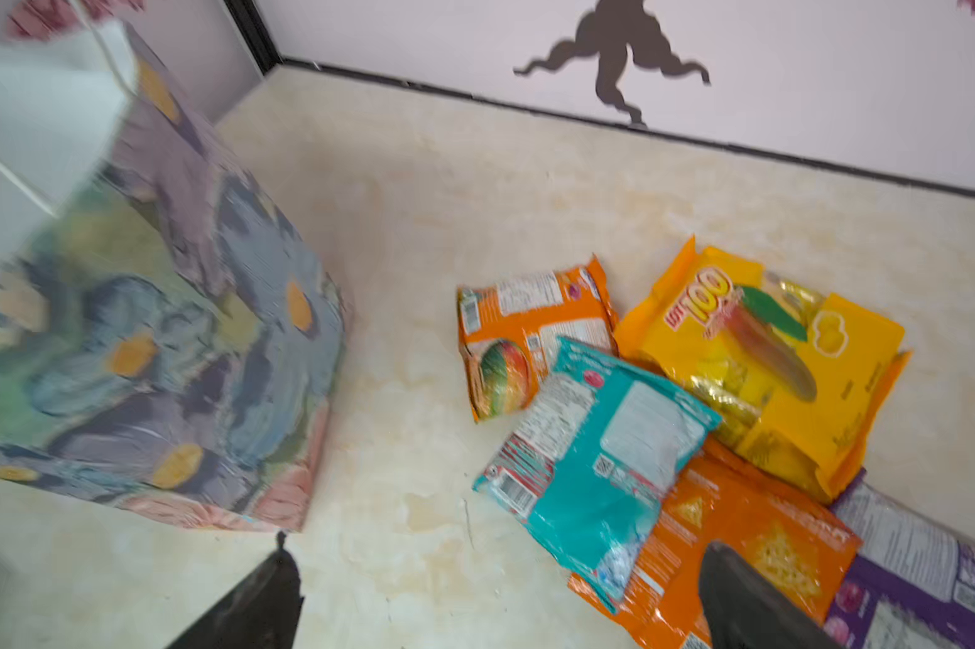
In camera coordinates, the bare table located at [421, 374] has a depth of 40.5 centimeters.
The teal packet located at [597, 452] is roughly 11.5 centimeters across.
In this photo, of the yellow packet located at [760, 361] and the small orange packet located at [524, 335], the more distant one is the small orange packet.
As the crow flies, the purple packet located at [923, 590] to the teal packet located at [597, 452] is 20.5 centimeters.
